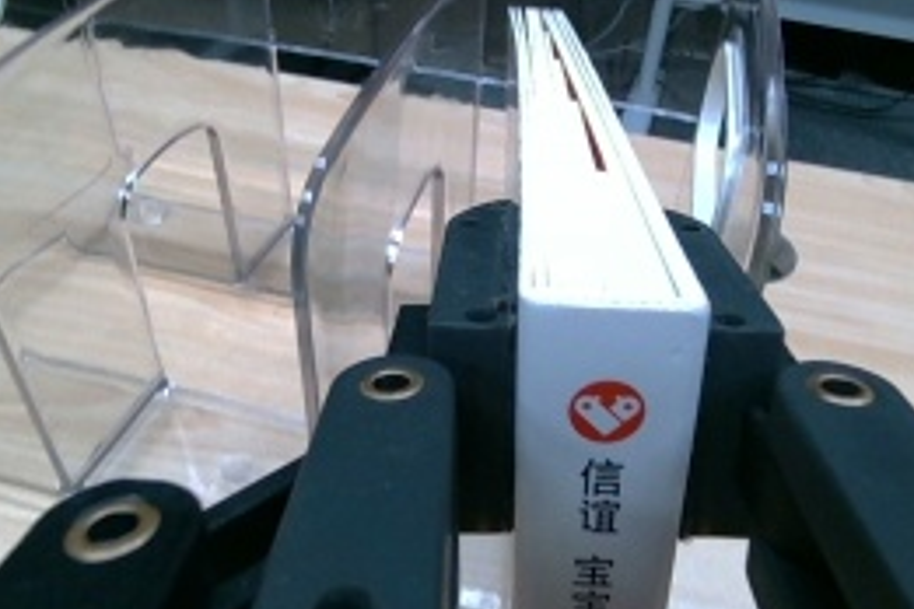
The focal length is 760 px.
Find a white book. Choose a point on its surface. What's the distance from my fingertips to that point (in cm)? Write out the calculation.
Where the fingertips would meet: at (570, 289), depth ≈ 11.2 cm
White book: at (611, 302), depth ≈ 7.1 cm
Ahead = object depth - fingertip depth = 7.1 - 11.2 = -4.1 cm
Right of the fingertips ≈ 0.1 cm
Down from the fingertips ≈ -0.1 cm
Straight-line distance = √(ahead² + right² + down²) = √((-4.1)² + 0.1² + (-0.1)²) = 4.1 cm
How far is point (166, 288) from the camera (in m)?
0.29
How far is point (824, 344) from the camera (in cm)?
29.5
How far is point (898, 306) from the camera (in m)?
0.32
